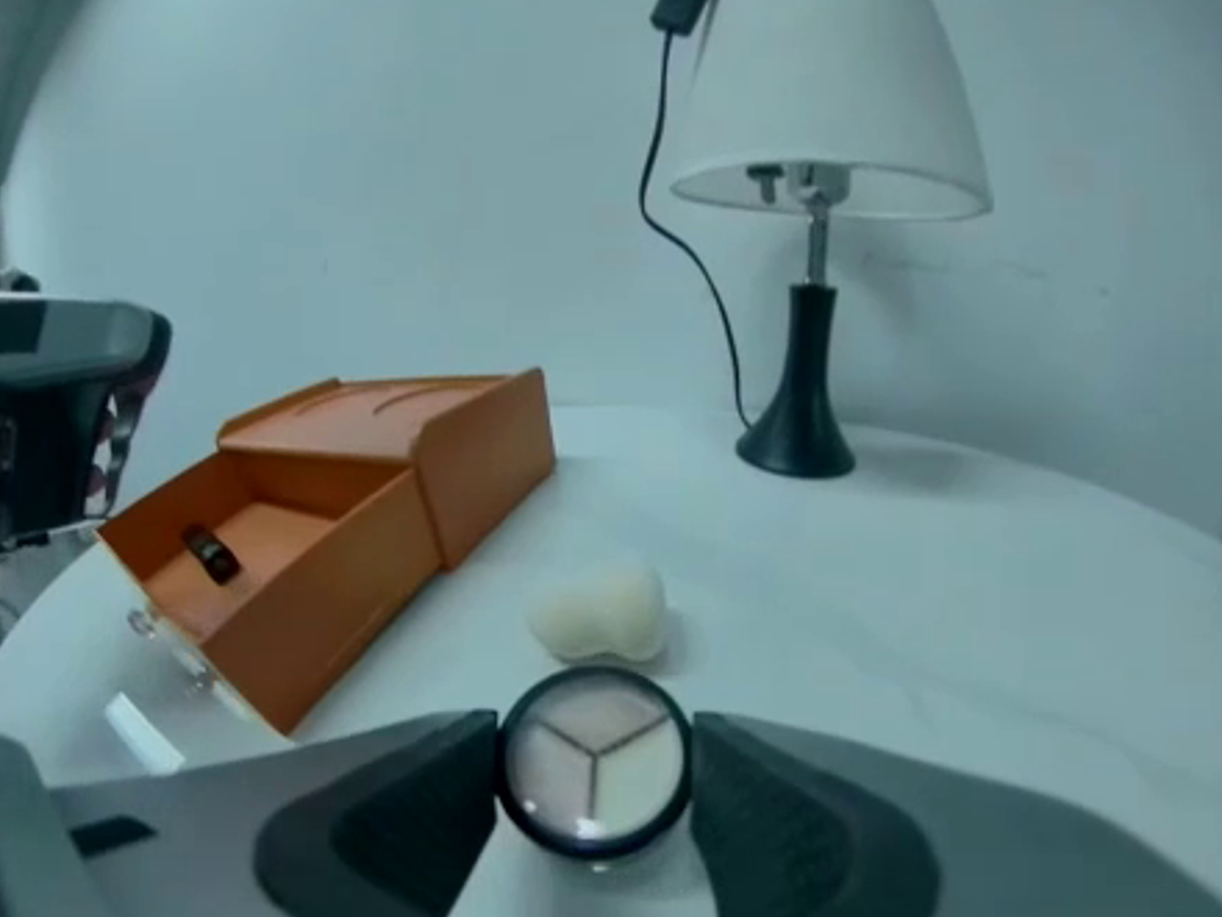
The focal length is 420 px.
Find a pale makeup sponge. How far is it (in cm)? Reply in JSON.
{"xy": [601, 609], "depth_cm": 15.4}
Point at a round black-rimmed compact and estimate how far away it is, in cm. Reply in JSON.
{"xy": [595, 776], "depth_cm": 8.8}
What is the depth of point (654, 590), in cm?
15.7
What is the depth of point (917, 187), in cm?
24.4
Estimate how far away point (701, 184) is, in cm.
23.3
